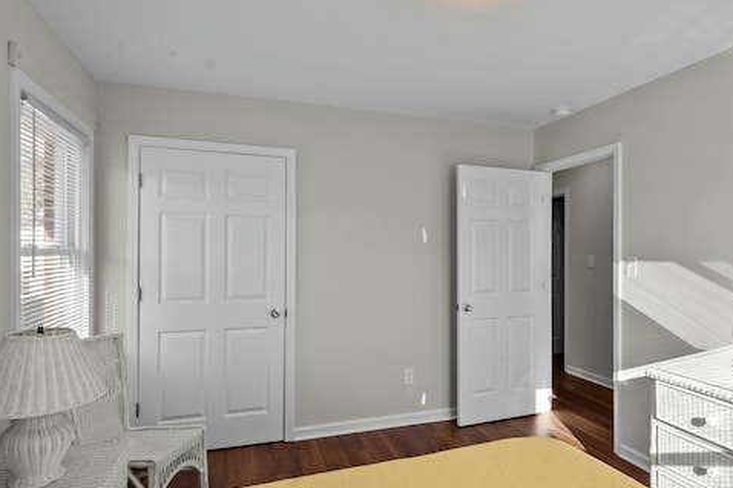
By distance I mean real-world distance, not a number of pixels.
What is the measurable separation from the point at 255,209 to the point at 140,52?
3.81 feet

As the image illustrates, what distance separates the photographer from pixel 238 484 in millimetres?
2911

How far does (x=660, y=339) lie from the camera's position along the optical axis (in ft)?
8.98

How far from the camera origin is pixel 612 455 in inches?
121

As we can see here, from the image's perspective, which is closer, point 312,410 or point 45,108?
point 45,108

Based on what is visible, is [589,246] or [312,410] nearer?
[312,410]

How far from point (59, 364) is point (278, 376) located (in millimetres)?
1894

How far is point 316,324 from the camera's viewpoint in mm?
3559

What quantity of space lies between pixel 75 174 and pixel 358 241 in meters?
1.78

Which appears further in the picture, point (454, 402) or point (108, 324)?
point (454, 402)

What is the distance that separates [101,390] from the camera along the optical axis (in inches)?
71.2

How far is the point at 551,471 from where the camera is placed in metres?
1.47

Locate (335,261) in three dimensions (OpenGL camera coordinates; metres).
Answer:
(-0.22, -0.13, -3.59)

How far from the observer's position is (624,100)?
2.98 meters

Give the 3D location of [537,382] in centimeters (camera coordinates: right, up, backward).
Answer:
(141, -114, -392)

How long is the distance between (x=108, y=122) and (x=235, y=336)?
1589mm

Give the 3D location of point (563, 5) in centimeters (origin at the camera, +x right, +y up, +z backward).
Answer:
(84, 102, -197)

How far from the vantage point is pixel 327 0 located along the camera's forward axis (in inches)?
80.2

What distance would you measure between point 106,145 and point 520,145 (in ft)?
10.0

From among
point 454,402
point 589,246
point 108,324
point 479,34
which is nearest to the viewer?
point 479,34

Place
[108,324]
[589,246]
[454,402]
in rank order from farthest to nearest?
[589,246]
[454,402]
[108,324]

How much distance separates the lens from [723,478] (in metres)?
2.04

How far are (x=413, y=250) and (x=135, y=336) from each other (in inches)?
76.9
